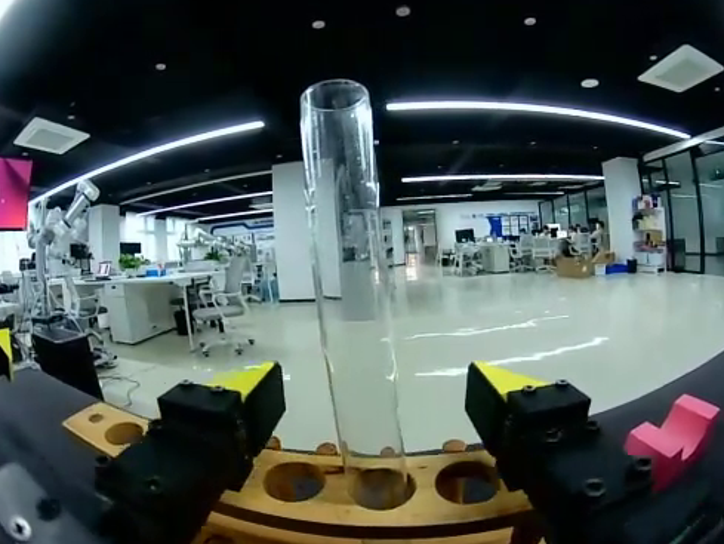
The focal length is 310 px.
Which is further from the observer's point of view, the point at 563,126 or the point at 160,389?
the point at 563,126

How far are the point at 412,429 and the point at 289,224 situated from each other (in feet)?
13.543

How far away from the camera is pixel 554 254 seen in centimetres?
547.4

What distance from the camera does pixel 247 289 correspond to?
518.4cm

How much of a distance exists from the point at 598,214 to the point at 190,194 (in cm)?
850.4

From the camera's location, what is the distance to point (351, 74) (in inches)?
121.57

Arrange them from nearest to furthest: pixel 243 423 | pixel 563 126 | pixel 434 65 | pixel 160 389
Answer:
1. pixel 243 423
2. pixel 160 389
3. pixel 434 65
4. pixel 563 126

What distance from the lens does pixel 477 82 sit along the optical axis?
3.146 meters

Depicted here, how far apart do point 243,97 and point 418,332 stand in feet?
10.729

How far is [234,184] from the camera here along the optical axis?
5.546 m

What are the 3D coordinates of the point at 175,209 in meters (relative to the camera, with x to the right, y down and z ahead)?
(-3.981, -1.251, 5.707)

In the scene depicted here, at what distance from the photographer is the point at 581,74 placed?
2557mm

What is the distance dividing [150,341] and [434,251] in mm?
4959

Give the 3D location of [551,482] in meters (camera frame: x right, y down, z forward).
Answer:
(0.036, 0.043, 0.043)

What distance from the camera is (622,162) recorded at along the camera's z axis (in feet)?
14.570

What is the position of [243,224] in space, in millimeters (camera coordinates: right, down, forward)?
(-2270, -878, 5640)

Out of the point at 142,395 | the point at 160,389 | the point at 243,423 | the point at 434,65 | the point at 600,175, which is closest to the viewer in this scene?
the point at 243,423

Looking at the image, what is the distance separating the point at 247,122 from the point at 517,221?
524.3cm

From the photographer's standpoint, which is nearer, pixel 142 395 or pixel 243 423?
pixel 243 423

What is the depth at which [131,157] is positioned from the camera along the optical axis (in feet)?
11.504

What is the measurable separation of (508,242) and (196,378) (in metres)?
5.802

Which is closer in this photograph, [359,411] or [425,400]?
[359,411]

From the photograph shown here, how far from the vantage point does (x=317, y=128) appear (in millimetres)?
85
